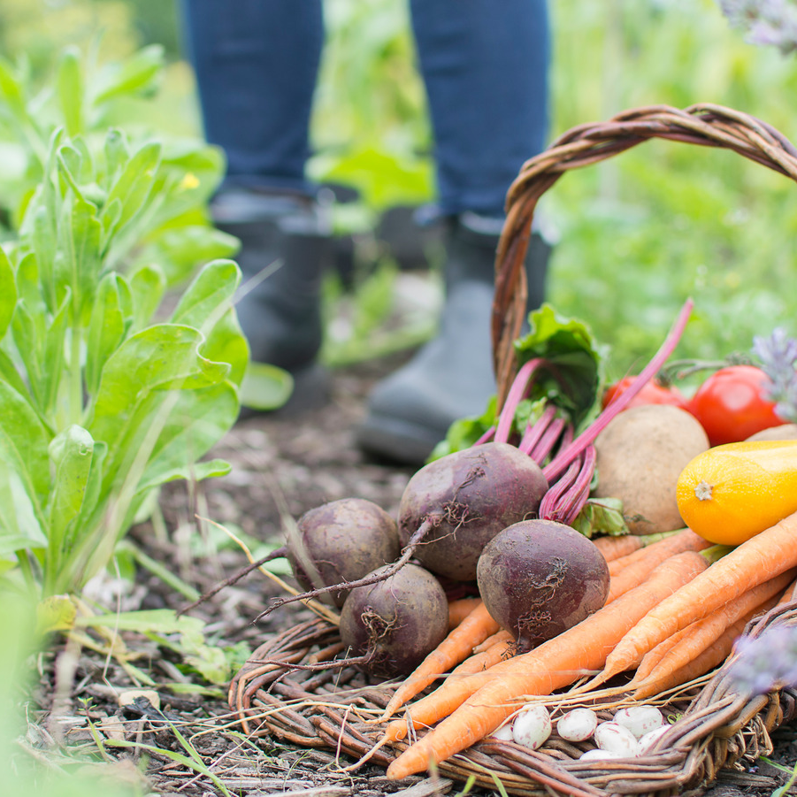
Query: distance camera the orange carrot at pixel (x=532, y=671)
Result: 54.5 cm
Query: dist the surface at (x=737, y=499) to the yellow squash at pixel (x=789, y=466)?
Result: 3.5 cm
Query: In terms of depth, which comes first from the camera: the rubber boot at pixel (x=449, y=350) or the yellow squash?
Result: the yellow squash
